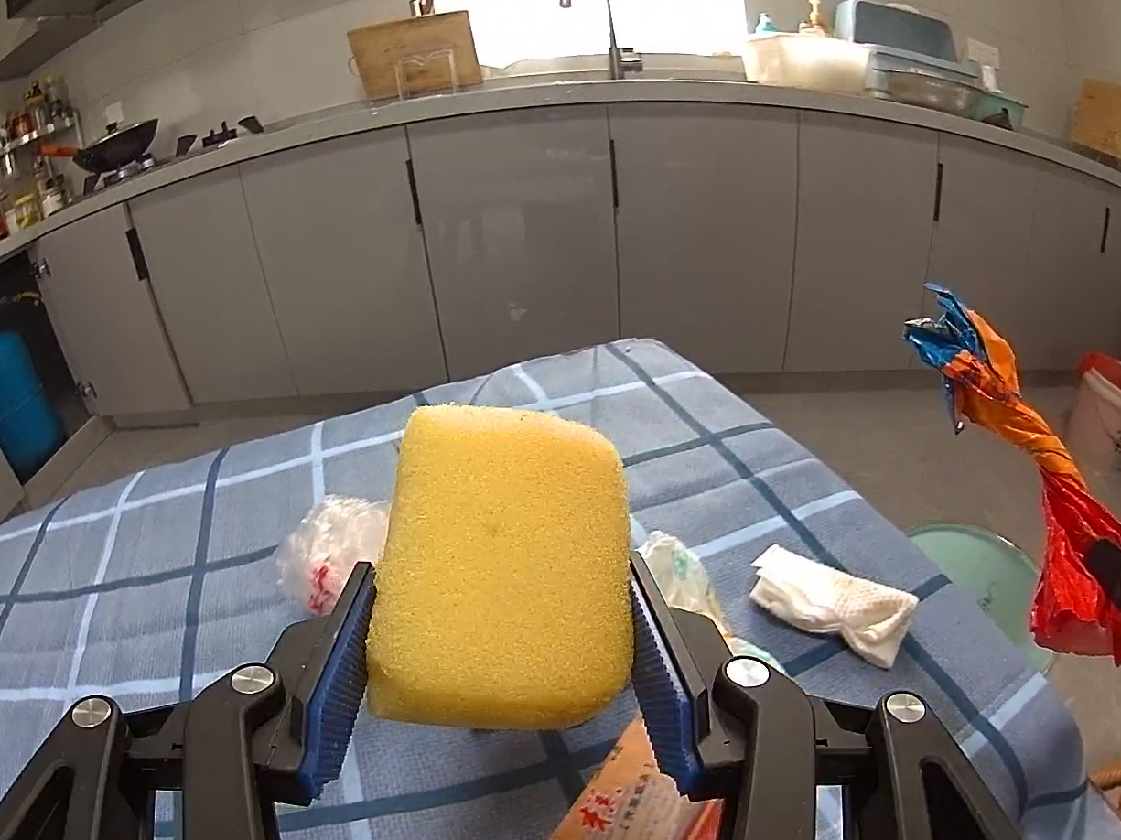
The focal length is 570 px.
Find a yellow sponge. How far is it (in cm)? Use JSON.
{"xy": [501, 619], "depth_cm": 9.9}
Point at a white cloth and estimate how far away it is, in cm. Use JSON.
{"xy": [806, 594], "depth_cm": 27.9}
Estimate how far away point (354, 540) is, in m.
0.308
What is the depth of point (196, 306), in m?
1.361
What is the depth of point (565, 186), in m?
1.116
